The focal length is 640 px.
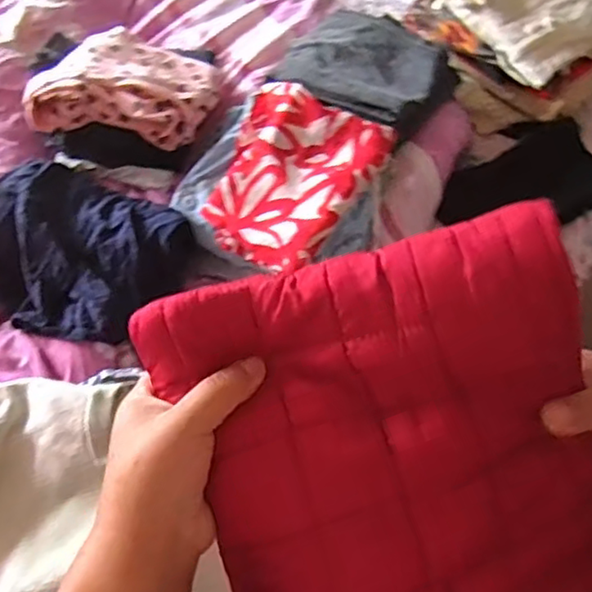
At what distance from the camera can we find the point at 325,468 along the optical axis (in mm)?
319

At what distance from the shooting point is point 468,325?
306 mm

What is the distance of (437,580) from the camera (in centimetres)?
32.6

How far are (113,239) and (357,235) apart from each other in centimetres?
28.9

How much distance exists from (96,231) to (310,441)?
0.51 meters

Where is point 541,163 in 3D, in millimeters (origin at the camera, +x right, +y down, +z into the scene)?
(368, -198, 951)

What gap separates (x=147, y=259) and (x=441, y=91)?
46.6 centimetres

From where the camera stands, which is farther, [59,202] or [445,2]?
[445,2]

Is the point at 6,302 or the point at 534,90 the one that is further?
the point at 534,90

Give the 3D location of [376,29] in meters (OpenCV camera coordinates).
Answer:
(0.114, -0.376, 0.892)

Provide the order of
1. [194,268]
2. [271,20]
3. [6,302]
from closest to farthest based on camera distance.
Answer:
[6,302] → [194,268] → [271,20]

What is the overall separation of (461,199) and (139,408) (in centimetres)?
83.7

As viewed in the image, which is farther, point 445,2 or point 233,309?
point 445,2

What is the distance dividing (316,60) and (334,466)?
0.72 m

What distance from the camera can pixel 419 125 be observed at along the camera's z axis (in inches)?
33.39

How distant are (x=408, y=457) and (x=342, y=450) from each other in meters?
0.03

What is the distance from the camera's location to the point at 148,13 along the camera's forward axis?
3.319ft

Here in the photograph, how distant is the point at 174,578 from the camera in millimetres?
306

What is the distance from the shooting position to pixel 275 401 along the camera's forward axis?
0.34 metres

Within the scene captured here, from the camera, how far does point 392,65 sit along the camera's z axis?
0.88 meters

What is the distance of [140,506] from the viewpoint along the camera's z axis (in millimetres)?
296

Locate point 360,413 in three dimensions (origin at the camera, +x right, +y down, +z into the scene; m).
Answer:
(0.033, 0.060, 0.332)

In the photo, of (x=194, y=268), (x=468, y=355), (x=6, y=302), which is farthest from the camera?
(x=194, y=268)
